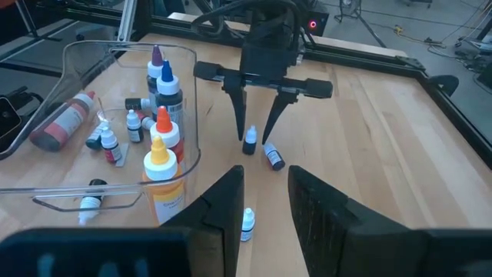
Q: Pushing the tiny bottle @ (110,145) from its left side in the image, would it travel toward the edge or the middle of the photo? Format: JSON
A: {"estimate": "the middle"}
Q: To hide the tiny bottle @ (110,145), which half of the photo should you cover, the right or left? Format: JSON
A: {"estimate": "left"}
